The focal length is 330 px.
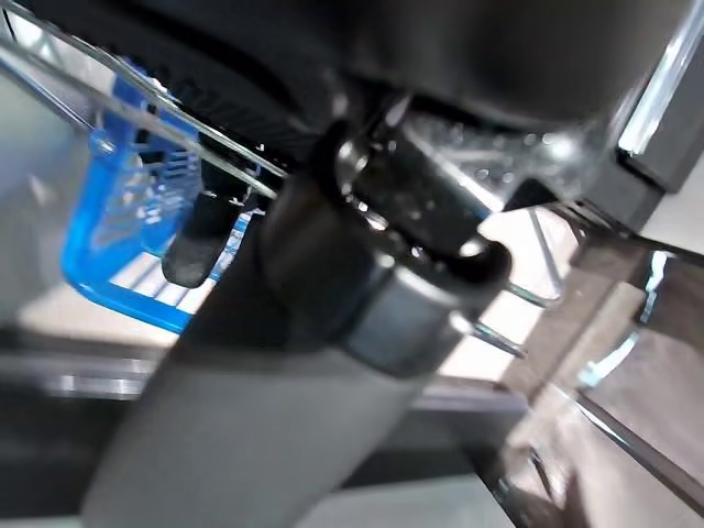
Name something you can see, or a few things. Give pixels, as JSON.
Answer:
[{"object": "blue mesh", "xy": [121, 210]}]

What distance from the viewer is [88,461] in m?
0.51

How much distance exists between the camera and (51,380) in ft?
1.46

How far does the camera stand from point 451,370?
0.95m

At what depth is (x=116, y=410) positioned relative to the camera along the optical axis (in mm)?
493

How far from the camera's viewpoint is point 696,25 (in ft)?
1.82

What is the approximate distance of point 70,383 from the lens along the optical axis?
1.491 feet

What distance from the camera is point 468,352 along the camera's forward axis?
945 millimetres

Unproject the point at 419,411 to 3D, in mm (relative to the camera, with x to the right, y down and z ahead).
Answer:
(146, 307, 749)

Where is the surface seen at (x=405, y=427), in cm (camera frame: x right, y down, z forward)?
(11.4, 34.5, 75.4)

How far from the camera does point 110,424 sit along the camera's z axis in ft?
1.63
